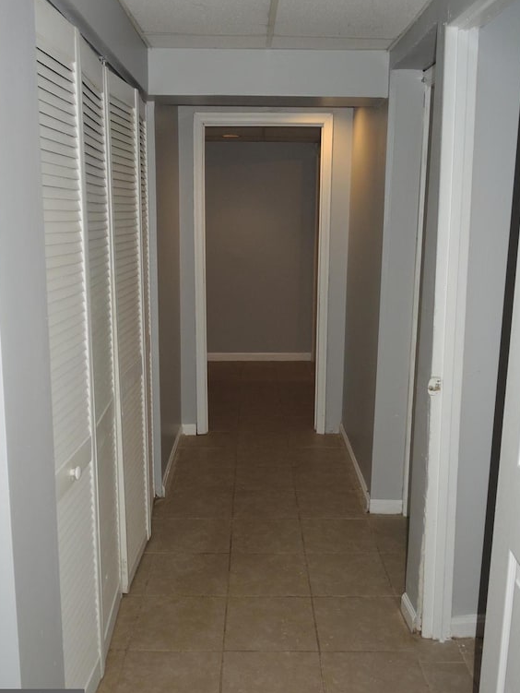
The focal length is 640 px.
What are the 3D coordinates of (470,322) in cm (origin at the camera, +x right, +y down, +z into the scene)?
(73, -8, 223)

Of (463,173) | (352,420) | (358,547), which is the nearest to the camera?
(463,173)

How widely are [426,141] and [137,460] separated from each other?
1981mm

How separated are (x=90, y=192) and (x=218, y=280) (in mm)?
4599

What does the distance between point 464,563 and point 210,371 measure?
13.9ft

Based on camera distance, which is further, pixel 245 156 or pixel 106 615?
pixel 245 156

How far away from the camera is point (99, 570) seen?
2.10 m

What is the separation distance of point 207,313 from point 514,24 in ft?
16.0

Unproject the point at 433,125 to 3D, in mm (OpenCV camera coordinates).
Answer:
(616, -784, 2251)

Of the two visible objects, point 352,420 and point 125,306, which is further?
point 352,420

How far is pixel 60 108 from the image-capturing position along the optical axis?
1.64 meters

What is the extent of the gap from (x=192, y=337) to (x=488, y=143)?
269 cm

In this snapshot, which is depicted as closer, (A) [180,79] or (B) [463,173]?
(B) [463,173]

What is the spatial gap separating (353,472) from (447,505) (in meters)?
1.63

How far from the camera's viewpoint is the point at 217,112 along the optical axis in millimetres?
4154

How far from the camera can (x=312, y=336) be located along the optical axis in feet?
22.0

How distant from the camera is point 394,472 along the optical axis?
3381 mm

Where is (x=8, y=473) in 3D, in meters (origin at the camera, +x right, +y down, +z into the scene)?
(-0.49, 0.25, 1.24)

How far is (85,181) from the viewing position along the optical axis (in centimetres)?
190

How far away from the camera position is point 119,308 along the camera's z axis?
2.46 m

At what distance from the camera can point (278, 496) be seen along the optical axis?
11.8 feet

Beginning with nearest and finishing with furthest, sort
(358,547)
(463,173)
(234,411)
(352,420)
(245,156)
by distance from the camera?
(463,173) → (358,547) → (352,420) → (234,411) → (245,156)

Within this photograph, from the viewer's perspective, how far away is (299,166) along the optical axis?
6.36m
